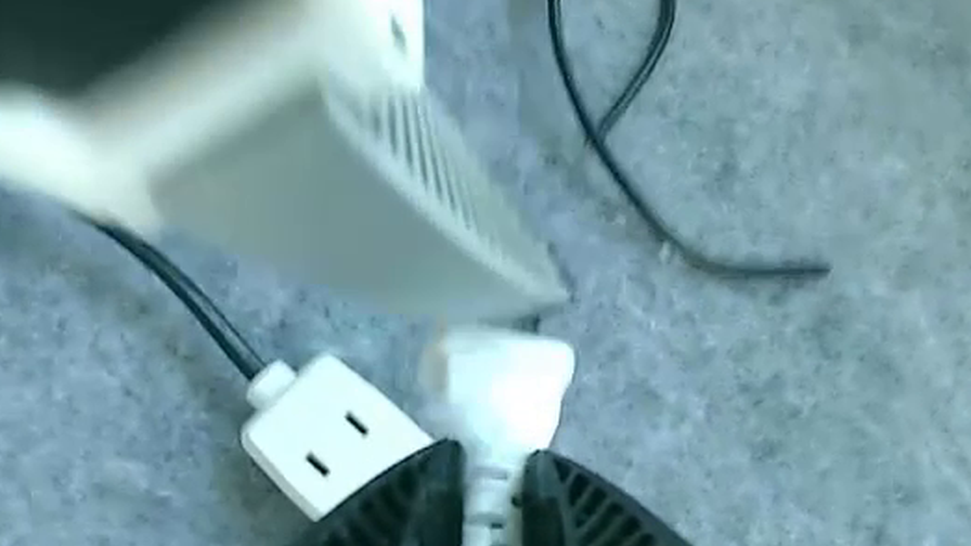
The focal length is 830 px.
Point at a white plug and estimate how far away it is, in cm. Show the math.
Pixel: (323, 433)
Opposite edges: (273, 479), (368, 384)
Size in pixels = √((368 - 273)² + (479 - 384)²) = 134 px
Actual size ≈ 2.8 cm
Depth = focal length × actual size / size in pixels = 830 × 2.8 / 134 = 17.3 cm
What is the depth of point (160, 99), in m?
0.080
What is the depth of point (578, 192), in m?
0.230
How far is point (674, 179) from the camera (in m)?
0.235
